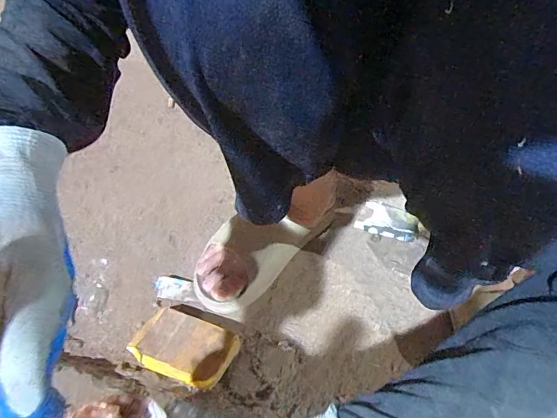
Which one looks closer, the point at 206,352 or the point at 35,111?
the point at 35,111

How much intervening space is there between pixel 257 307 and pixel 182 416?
202 mm

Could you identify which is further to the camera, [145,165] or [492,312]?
[145,165]

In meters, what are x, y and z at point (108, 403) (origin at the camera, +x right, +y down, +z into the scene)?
(-0.111, 0.127, 0.275)

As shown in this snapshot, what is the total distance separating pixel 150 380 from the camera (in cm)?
40.5

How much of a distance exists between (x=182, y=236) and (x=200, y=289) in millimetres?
111

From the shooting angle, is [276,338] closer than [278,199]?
No

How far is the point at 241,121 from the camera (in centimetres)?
25.2

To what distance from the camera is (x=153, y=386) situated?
39.5 centimetres

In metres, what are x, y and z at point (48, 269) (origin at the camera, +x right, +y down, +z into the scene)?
(-0.100, 0.027, 0.187)

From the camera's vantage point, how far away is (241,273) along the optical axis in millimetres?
470

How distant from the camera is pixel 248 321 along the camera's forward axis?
463 millimetres

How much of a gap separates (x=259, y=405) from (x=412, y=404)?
0.634 feet

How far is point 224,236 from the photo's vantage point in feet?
1.64

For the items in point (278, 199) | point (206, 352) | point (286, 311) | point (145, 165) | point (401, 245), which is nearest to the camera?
point (278, 199)

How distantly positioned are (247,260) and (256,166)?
19.5 centimetres

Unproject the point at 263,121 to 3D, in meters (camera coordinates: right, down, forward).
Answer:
(-0.009, -0.052, 0.249)

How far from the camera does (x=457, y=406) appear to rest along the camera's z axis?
0.22 metres

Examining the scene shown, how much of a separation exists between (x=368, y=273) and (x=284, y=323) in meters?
0.13

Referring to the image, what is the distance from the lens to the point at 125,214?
57.3 centimetres

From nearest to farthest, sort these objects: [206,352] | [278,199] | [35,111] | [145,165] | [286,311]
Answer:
[35,111], [278,199], [206,352], [286,311], [145,165]

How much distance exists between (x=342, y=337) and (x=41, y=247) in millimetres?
340

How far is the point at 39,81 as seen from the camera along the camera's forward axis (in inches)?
10.01
